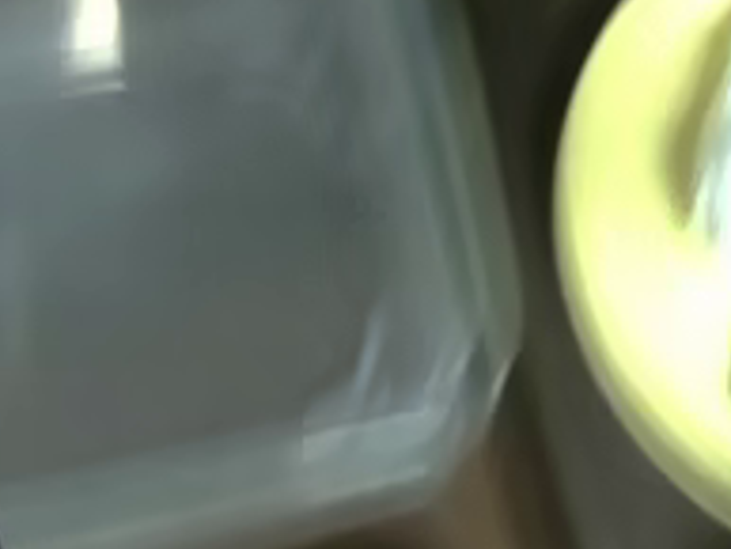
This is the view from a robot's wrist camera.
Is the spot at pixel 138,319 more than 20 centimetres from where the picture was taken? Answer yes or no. yes
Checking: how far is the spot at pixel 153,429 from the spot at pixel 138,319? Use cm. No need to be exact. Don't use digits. three centimetres
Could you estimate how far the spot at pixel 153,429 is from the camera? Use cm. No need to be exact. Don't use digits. thirty-two centimetres
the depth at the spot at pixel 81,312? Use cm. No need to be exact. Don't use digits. thirty-three centimetres
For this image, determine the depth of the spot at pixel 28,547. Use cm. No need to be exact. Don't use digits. thirty-one centimetres
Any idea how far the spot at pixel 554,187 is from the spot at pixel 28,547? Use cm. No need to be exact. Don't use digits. sixteen centimetres
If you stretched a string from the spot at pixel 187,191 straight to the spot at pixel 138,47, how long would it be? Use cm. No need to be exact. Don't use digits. four centimetres
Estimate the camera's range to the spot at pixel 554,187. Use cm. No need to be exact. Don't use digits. thirty-three centimetres
